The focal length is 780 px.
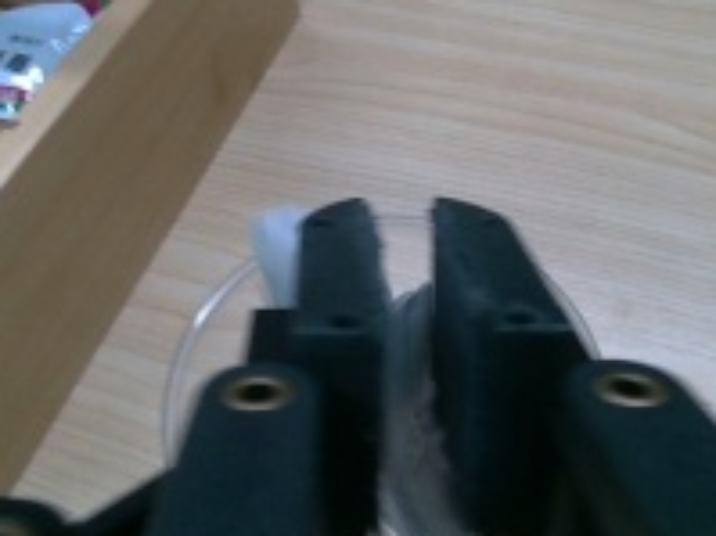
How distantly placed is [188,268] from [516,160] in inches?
4.69

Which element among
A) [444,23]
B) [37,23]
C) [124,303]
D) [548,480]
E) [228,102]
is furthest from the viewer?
[444,23]

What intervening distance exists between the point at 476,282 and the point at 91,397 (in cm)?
17.9

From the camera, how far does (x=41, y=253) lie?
8.06 inches

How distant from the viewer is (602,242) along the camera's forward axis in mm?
253

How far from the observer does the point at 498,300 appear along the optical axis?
0.082 metres

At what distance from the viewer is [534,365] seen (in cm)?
7.8

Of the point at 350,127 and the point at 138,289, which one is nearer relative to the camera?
the point at 138,289

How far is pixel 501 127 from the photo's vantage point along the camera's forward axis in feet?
0.935

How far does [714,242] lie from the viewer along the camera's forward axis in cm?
25.0

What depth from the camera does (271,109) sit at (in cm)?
29.9

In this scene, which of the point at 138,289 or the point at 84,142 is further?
the point at 138,289

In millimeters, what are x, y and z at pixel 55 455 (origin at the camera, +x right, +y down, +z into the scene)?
(-86, 53, 224)

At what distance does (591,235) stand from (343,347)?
194 mm

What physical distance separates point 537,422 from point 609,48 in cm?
26.0

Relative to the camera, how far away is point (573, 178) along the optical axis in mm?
268

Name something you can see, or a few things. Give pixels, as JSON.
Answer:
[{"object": "tea bag", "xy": [411, 408]}]

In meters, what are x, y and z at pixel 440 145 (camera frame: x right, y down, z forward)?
(0.030, -0.044, 0.282)
